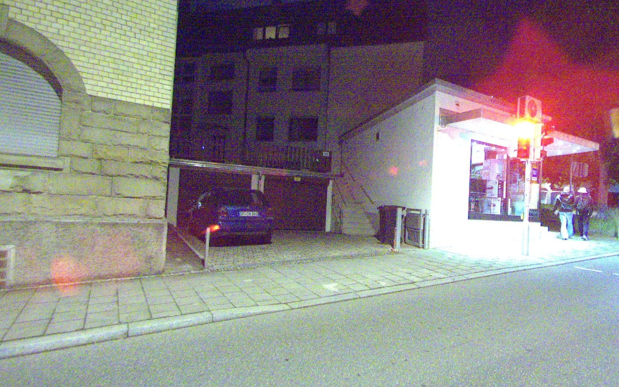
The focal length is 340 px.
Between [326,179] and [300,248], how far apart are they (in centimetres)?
595

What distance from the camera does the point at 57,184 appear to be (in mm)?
4998

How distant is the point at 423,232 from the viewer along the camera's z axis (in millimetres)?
8795

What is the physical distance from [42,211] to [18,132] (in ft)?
3.75

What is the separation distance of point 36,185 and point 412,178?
27.4 ft

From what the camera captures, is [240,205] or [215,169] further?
[215,169]

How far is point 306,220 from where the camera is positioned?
44.5 feet

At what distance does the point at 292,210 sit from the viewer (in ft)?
43.9

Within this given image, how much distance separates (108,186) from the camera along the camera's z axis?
17.6 feet

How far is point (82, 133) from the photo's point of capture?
16.9 feet

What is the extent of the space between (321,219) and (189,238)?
19.5 ft

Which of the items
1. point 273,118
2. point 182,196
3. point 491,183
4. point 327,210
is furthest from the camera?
point 273,118

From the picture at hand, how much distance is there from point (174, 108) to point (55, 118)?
17242mm

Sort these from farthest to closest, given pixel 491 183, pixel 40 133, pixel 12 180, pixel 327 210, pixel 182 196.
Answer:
pixel 327 210 > pixel 182 196 > pixel 491 183 > pixel 40 133 > pixel 12 180

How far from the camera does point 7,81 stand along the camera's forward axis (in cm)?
494

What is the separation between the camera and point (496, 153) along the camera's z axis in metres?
10.8

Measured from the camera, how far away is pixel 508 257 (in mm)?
7642

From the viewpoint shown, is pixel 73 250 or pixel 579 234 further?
pixel 579 234

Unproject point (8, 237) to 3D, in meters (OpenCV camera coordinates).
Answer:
(-4.08, 0.58, 4.72)

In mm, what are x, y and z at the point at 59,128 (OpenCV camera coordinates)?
(-3648, -907, 5051)

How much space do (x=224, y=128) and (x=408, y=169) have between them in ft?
41.0

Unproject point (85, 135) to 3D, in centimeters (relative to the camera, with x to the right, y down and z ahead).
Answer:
(-335, -83, 517)

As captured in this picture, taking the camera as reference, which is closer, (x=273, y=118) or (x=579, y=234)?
(x=579, y=234)
